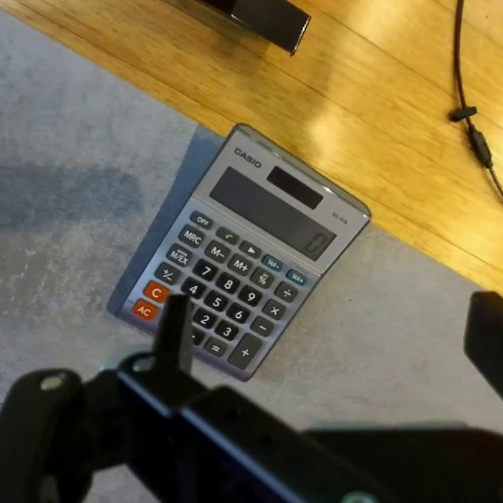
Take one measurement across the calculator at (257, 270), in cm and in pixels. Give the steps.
Actual span ≈ 10.1 cm
Opposite edges: (177, 216), (304, 301)
Span in the image = √((304 − 177)² + (301 − 216)²) = 153 px
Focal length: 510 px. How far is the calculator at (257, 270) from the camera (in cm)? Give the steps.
Distance = focal length × actual span / span in the image = 510 × 10.1 / 153 = 33.7 cm
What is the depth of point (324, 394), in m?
0.38
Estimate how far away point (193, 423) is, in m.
0.09
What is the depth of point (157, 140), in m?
0.32
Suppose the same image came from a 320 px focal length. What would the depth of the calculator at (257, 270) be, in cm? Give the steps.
Distance = focal length × actual span / span in the image = 320 × 10.1 / 153 = 21.1 cm
